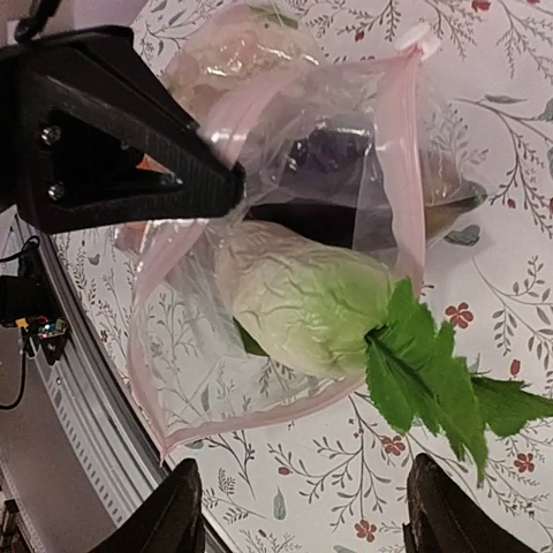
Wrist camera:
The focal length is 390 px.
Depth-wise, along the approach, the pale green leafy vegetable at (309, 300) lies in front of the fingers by 4.8 centimeters.
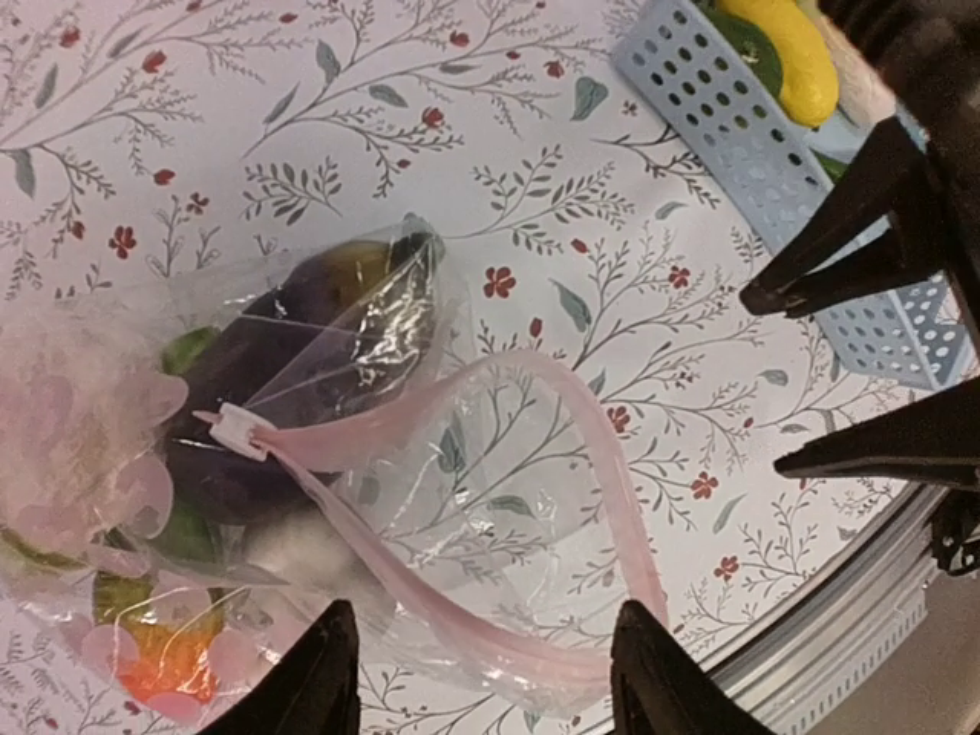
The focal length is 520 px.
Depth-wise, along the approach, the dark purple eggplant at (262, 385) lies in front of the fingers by 5.7 centimeters.
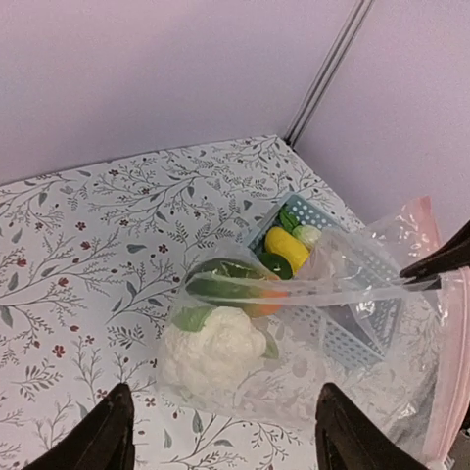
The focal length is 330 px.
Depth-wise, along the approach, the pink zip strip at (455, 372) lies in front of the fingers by 1.7 centimeters.
